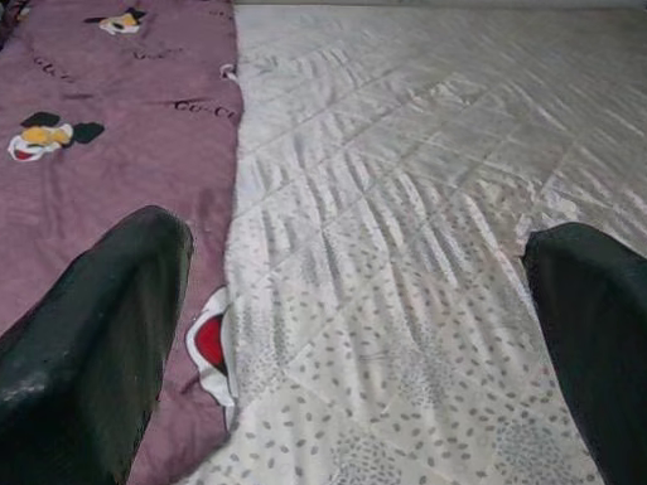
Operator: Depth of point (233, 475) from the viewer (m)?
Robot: approx. 0.431 m
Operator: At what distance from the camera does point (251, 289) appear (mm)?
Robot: approx. 584 mm
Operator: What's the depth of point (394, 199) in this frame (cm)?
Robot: approx. 72.5 cm
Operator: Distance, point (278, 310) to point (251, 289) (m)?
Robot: approx. 0.043 m
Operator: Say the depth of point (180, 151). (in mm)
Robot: approx. 731 mm
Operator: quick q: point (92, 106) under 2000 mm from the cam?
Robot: yes
